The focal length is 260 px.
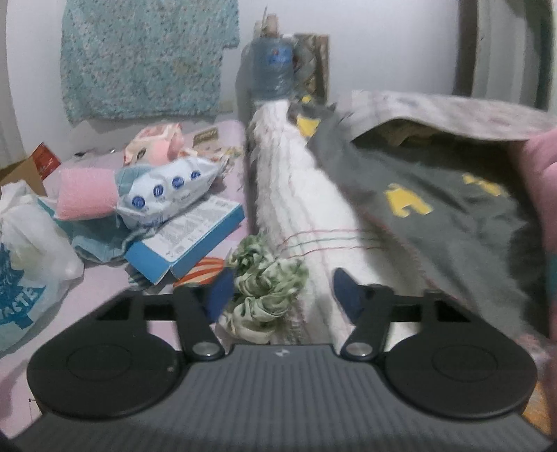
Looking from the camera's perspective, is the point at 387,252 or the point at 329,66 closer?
the point at 387,252

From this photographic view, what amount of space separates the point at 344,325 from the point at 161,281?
181 millimetres

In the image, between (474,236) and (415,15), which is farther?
(415,15)

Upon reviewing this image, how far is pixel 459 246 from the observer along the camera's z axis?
0.184m

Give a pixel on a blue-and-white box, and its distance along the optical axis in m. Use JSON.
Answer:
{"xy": [188, 240], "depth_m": 0.265}

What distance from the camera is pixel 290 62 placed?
1330 millimetres

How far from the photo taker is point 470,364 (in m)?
0.042

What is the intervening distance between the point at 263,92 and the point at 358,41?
75.2cm

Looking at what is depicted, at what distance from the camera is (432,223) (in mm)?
203

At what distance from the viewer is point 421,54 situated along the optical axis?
4.866ft

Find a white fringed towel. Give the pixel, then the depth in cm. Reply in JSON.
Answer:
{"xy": [306, 195], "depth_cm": 25.0}

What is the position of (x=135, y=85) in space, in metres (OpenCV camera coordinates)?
(-1.001, -0.858, 1.388)

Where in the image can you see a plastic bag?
(28,261)

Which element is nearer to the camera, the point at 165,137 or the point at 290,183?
the point at 290,183

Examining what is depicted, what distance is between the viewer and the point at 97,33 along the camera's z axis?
1.100 meters

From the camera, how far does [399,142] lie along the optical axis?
340 millimetres

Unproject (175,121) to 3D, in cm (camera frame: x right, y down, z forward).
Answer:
(-75.1, -63.1, 161.3)

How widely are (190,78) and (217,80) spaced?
179mm

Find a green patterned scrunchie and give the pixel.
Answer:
[265, 278]

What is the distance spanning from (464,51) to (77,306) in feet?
8.346

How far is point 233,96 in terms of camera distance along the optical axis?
1.584 meters
